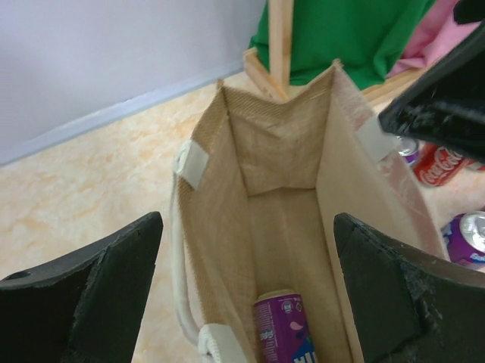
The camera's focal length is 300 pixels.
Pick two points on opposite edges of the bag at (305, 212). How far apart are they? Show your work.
Physical size ≈ 20.0 cm
Edges: (171, 218), (426, 208)
Size in pixels = √((426 − 171)² + (218 − 208)²) = 255 px
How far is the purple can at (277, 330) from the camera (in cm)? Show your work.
Physical size ≈ 5.9 cm
Edges: (259, 335), (307, 324)
Size in pixels = √((307 − 259)² + (335 − 324)²) = 49 px
Distance from the camera = focal length × physical size ÷ size in pixels = 300 × 5.9 ÷ 49 = 36.1 cm
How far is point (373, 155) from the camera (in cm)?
26.7
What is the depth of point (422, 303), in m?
0.074
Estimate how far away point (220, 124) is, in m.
0.304
